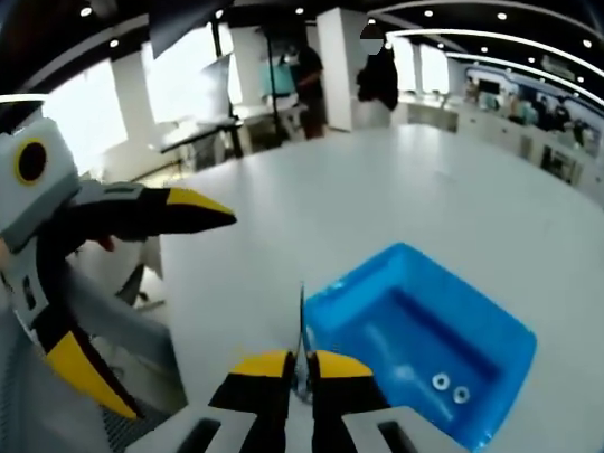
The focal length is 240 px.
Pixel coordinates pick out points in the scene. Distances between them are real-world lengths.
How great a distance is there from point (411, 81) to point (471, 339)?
5.559 m

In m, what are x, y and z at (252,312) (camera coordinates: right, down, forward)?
(-0.052, 0.089, 0.231)

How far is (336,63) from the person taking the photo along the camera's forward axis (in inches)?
121.59

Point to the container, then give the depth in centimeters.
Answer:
[420,333], 18.2 centimeters

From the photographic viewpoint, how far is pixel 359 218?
35.7cm

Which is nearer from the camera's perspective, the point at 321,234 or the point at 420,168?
the point at 321,234

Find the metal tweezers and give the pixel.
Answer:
[301, 322]

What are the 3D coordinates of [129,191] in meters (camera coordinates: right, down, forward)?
(-0.119, -0.025, 0.132)

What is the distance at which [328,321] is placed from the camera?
194 millimetres

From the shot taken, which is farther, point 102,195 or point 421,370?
point 421,370

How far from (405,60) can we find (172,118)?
4.667m

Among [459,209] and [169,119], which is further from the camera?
[169,119]

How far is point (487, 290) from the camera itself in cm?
20.9

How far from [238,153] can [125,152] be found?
11.816 feet

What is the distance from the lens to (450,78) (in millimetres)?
4126

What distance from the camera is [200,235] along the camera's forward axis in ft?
1.189

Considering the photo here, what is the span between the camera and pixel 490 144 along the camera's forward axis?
1679 millimetres

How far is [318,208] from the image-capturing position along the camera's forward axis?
394mm

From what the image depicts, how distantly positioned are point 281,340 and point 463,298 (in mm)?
168
